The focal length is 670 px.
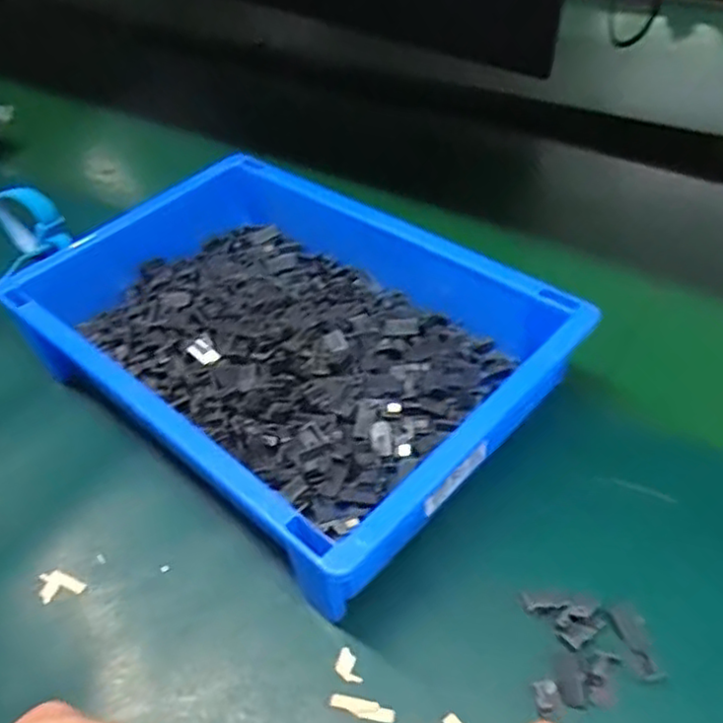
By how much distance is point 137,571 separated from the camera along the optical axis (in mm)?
359

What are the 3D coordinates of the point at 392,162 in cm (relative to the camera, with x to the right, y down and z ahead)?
(3.3, -21.4, 74.1)

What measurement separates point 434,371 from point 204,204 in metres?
0.221

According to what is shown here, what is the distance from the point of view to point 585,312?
36.6 centimetres

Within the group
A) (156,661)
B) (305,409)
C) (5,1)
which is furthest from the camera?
(5,1)

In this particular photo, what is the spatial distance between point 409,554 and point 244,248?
0.278 metres

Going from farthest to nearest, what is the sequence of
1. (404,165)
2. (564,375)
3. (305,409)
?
(404,165)
(564,375)
(305,409)

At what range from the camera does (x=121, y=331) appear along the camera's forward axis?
45.3cm

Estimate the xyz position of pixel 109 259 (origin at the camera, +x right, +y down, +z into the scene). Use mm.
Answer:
(-176, -71, 474)

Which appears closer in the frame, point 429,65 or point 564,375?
point 564,375

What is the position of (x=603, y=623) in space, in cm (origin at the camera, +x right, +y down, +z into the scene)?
(11.1, 12.1, 30.5)

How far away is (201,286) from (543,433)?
0.825 feet

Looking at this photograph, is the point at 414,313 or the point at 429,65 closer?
the point at 414,313

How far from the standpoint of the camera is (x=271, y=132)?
87.3 cm

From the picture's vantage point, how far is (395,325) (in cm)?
42.9

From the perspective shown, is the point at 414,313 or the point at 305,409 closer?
the point at 305,409

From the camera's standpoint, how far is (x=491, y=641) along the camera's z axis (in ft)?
1.008

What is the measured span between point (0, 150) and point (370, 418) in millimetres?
621

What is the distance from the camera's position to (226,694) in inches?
12.15

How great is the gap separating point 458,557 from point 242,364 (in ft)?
0.560

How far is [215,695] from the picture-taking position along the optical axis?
1.013ft

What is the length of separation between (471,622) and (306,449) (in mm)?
121

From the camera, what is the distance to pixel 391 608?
325 mm
